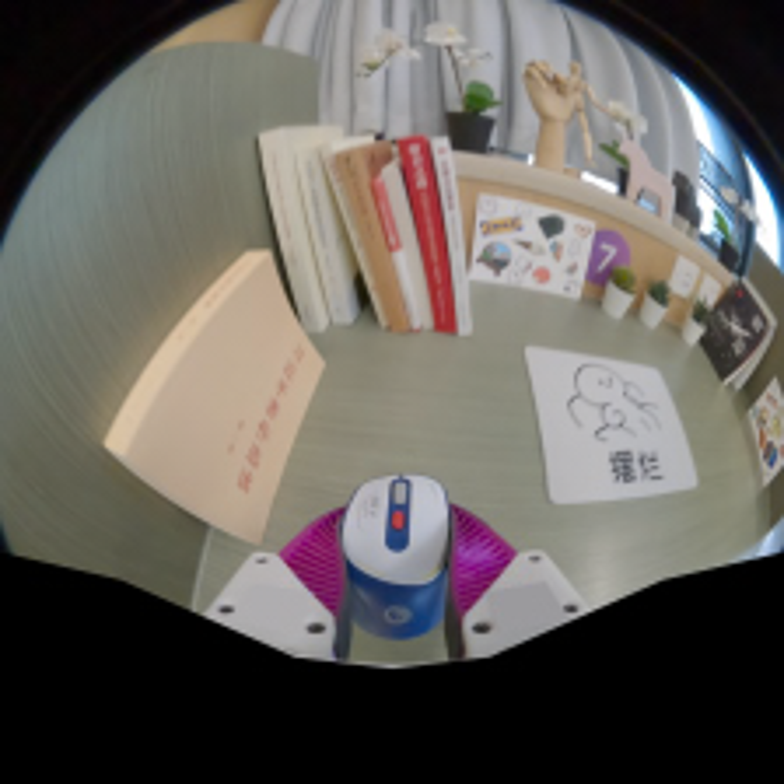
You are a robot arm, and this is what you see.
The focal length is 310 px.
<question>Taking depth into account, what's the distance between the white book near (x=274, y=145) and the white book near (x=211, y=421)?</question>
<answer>about 25.9 centimeters</answer>
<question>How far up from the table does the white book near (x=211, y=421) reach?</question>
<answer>about 14.5 centimeters</answer>
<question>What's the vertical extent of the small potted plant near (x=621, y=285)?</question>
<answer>about 8.7 centimeters</answer>
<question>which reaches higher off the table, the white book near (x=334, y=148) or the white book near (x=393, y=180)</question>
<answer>the white book near (x=334, y=148)</answer>
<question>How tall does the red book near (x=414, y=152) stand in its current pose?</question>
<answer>about 22.9 centimeters</answer>
